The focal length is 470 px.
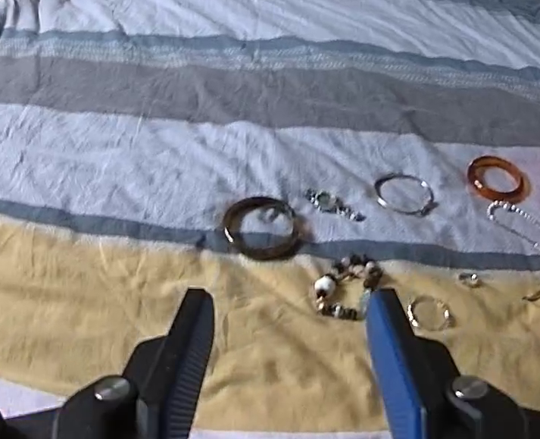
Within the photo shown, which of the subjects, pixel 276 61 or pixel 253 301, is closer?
pixel 253 301

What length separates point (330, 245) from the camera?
1.456 feet

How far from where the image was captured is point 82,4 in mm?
878

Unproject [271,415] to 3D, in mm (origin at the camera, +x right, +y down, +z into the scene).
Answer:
(0, 145, 324)

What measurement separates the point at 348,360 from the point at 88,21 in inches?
30.68

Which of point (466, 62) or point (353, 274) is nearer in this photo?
point (353, 274)

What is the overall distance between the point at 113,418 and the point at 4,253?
15.91 inches

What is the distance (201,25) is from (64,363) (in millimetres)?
647

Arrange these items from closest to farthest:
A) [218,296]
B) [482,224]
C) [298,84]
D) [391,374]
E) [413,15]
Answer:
[391,374] < [218,296] < [482,224] < [298,84] < [413,15]

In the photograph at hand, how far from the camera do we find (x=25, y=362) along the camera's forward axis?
13.22 inches

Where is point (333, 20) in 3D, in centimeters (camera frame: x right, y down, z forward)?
(11.8, -37.3, 81.6)

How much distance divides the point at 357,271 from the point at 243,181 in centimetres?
16.0

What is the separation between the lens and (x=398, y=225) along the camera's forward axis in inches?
17.90

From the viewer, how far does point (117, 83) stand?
638mm

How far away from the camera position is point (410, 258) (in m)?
0.428

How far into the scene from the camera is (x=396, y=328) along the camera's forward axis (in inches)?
3.88

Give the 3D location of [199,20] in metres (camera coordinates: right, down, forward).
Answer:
(-0.134, -0.366, 0.800)

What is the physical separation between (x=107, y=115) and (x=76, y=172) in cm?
11.5

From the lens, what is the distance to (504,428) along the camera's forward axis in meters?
0.065

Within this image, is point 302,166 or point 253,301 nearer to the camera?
point 253,301

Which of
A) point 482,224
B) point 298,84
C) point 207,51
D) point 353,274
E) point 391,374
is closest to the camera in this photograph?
point 391,374

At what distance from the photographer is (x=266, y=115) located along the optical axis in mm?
588
